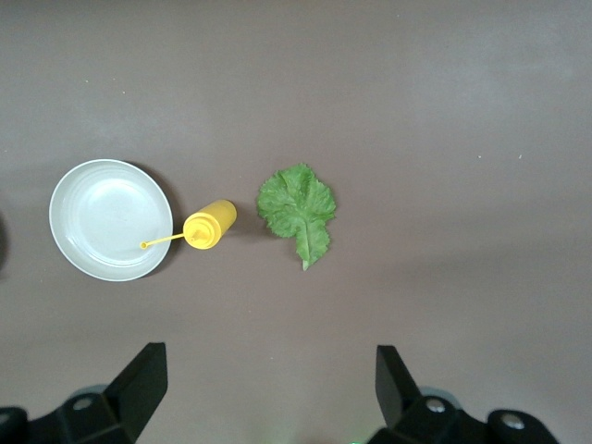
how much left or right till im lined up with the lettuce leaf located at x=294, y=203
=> right: 0.9 cm
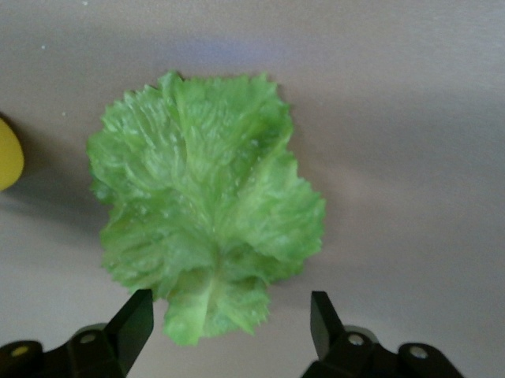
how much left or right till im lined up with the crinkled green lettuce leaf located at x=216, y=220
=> left: 0.7 cm
